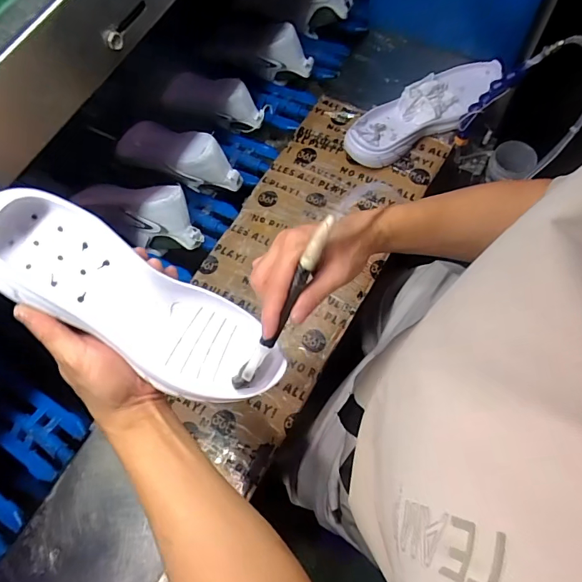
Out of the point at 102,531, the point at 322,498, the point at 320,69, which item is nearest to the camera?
the point at 102,531

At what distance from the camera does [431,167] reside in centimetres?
70.4

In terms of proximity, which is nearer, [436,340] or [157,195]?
[436,340]

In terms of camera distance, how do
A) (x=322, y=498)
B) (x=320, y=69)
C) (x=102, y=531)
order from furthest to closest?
(x=320, y=69), (x=322, y=498), (x=102, y=531)

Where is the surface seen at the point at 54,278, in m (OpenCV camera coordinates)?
(-0.193, -0.010, 0.351)

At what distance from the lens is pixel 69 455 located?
2.040 ft

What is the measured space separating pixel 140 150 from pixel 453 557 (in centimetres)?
73.8

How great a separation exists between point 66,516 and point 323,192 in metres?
0.592

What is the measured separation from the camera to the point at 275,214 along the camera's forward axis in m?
0.697

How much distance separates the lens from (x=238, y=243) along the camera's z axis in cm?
68.7

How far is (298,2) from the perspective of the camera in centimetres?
89.1

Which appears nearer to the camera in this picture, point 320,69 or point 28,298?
point 28,298

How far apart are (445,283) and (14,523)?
731mm

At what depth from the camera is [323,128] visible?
75.4cm

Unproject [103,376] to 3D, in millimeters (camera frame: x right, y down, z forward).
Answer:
(-154, 71, 352)

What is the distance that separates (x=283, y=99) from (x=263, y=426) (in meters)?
0.616

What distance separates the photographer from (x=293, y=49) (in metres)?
0.788

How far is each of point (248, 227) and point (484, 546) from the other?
1.878 ft

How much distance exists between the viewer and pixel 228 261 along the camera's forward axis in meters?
0.673

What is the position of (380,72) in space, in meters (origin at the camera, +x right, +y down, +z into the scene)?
(0.167, -0.407, 0.798)

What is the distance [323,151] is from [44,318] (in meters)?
0.534

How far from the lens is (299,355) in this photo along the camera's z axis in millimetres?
610

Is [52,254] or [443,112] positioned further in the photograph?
[443,112]
